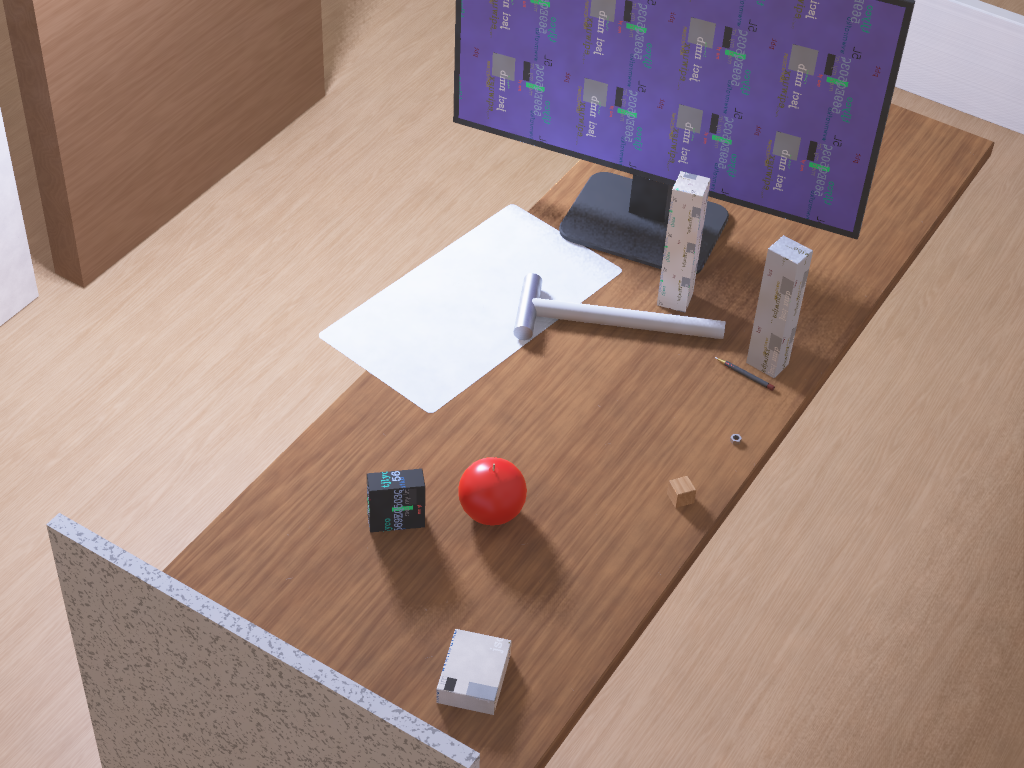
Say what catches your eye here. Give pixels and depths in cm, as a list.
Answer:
- box (683, 241): 233.3 cm
- hammer (603, 315): 237.5 cm

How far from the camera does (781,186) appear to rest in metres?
2.399

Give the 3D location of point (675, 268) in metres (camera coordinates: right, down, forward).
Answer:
(0.224, -0.158, 2.370)

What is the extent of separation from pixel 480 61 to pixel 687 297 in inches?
17.77

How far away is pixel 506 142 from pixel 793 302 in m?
1.775

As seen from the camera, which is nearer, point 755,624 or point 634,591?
point 634,591

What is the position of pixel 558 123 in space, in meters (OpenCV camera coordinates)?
(0.067, -0.374, 2.483)

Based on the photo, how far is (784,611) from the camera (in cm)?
300.8

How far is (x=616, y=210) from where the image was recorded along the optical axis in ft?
8.384

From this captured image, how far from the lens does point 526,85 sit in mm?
2461

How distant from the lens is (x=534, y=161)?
3.877m

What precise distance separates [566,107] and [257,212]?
139.9cm

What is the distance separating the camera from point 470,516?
6.909 feet

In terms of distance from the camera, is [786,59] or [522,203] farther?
[522,203]

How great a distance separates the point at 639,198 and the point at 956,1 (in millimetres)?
1717

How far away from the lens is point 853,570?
10.102 feet

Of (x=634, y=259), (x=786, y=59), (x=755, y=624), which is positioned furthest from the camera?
(x=755, y=624)

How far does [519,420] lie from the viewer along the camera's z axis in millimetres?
2258
